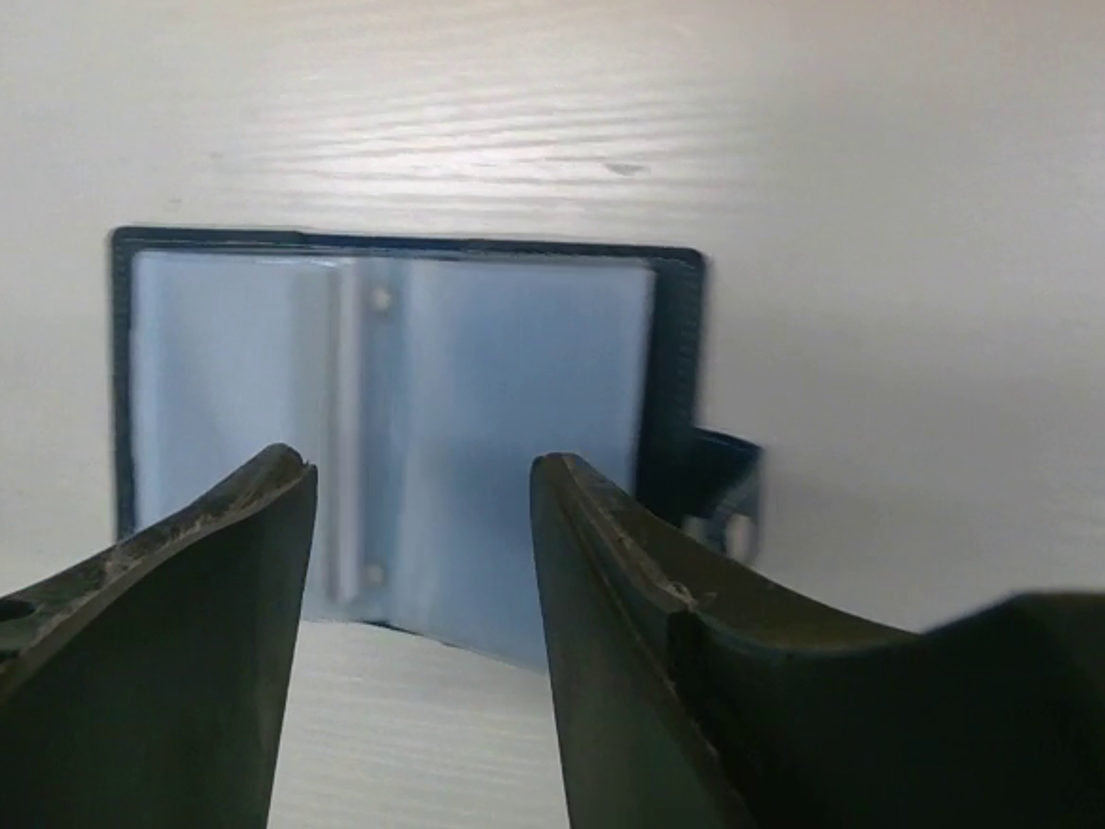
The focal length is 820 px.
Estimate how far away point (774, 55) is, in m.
0.184
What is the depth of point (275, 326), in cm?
21.6
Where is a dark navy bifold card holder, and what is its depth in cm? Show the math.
Location: (436, 360)
Edges: (116, 436), (757, 462)
Apparent span = √((757 - 116)² + (462 - 436)²) = 642 px
Actual span ≈ 17.5 cm
Depth = focal length · actual span / apparent span = 820 · 17.5 / 642 = 22.4 cm
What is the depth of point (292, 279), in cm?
21.6
